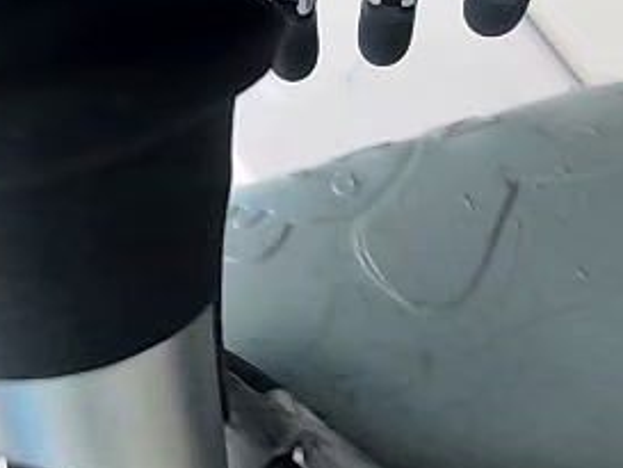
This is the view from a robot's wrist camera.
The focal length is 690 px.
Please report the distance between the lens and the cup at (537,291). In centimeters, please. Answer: ~13.1cm.
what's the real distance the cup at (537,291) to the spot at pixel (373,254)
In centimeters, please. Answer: ~3.0cm.
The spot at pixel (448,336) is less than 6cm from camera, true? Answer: No.
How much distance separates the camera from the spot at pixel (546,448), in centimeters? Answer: ~12.9cm.
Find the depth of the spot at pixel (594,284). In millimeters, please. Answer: ~131mm.
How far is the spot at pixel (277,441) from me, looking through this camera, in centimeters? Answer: ~10.4cm.
